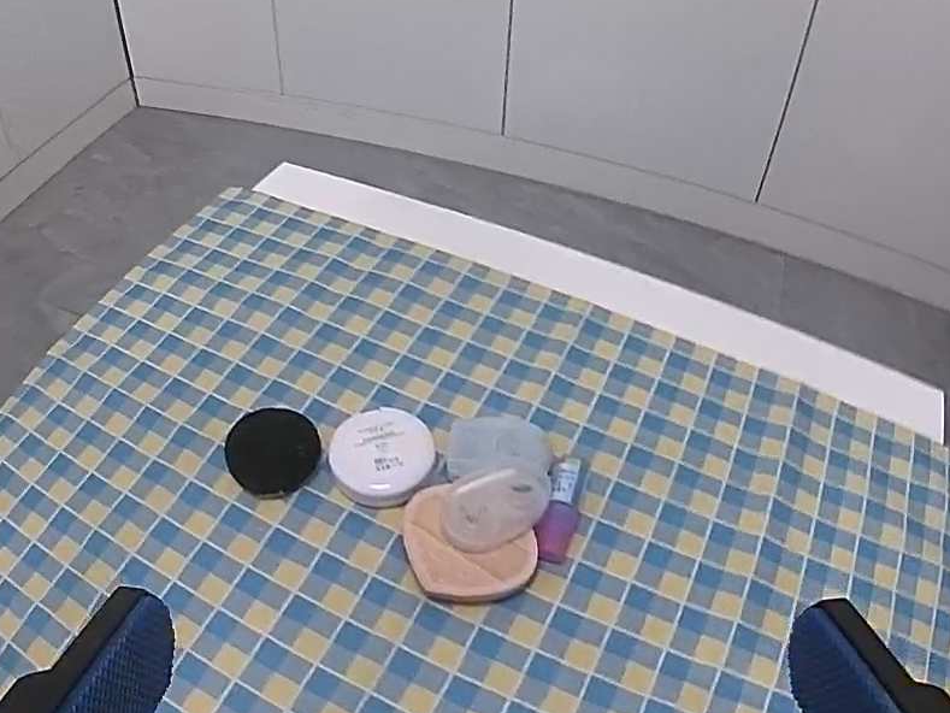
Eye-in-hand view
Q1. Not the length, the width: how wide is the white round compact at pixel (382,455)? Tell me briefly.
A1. That'd be about 55 mm.

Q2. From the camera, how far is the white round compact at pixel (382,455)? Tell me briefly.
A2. I'd say 384 mm.

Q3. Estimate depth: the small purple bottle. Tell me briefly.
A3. The small purple bottle sits about 362 mm away.

